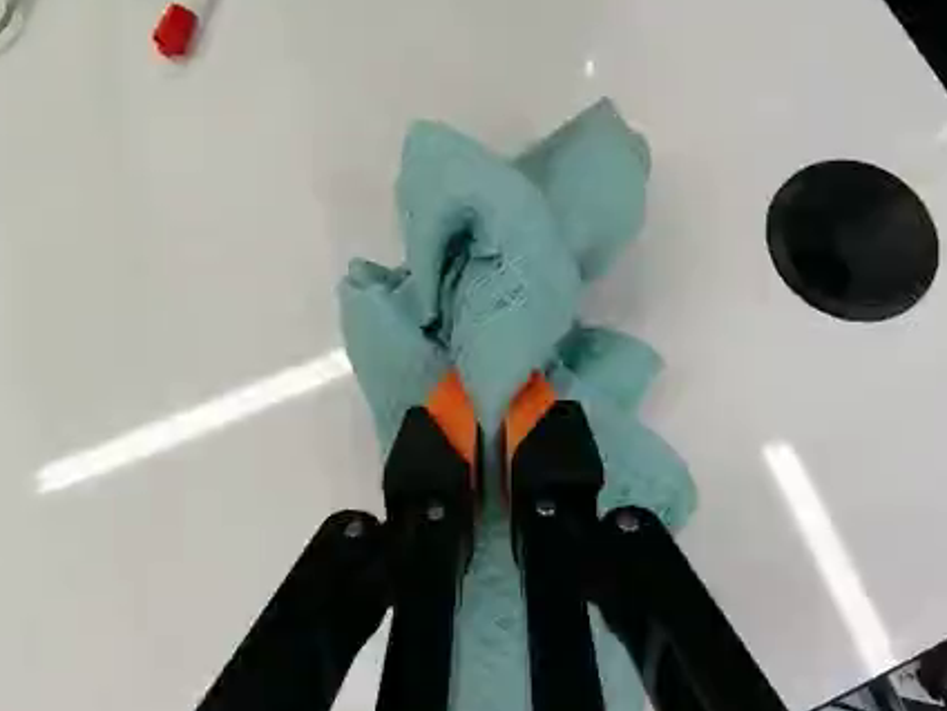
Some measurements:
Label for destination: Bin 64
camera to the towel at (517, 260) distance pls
The depth is 0.152 metres.
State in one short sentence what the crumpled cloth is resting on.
The cloth is on a shiny white surface.
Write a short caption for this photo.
Robot gripper pinching a teal cloth
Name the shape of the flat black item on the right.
Round
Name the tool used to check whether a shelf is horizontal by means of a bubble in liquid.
A spirit level
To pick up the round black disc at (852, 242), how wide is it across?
It measures about 0.090 metres.
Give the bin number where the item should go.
64
